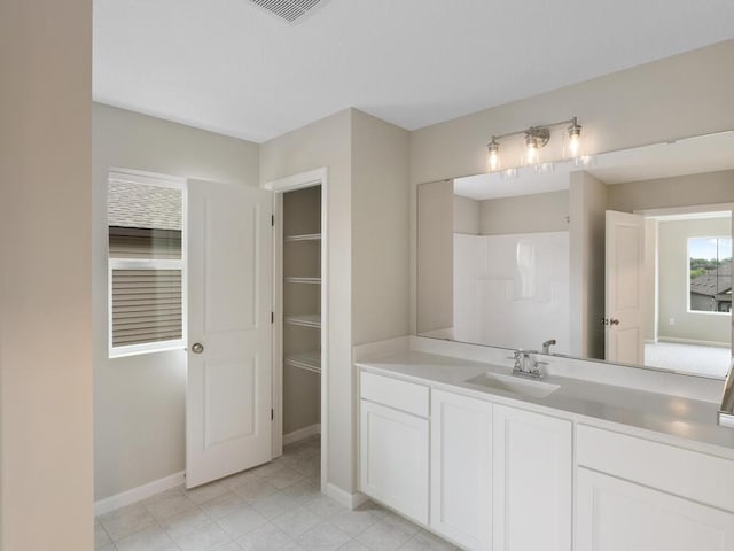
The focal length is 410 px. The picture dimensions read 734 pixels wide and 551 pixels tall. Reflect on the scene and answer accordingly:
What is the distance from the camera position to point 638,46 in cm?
183

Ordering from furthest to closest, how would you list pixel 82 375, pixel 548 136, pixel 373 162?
pixel 373 162 > pixel 548 136 > pixel 82 375

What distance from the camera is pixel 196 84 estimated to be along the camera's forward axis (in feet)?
7.36

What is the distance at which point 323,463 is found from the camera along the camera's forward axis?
2738 millimetres

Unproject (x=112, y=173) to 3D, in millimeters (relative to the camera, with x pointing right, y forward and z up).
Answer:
(-1609, 2600, 643)

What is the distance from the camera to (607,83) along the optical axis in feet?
6.86

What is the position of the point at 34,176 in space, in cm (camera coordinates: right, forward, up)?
(-70, 87, 21)

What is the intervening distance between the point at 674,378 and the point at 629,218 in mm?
785

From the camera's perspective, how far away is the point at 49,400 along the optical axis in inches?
34.9

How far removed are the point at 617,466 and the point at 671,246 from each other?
1106 millimetres

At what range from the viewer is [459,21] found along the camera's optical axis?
168cm

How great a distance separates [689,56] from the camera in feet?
6.11

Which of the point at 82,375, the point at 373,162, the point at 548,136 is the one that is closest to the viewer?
the point at 82,375

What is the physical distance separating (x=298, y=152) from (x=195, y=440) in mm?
2098

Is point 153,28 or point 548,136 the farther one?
point 548,136

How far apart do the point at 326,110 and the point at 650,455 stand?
94.7 inches

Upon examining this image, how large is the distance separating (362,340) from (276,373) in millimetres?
955

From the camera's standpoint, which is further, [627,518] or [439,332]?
[439,332]

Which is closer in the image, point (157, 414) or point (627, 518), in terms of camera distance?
point (627, 518)

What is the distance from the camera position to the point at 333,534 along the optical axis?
2295 millimetres

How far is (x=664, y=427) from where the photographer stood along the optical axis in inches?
60.1

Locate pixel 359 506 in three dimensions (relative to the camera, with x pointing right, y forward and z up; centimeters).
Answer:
(-5, 256, -144)

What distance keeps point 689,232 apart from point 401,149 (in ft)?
5.72
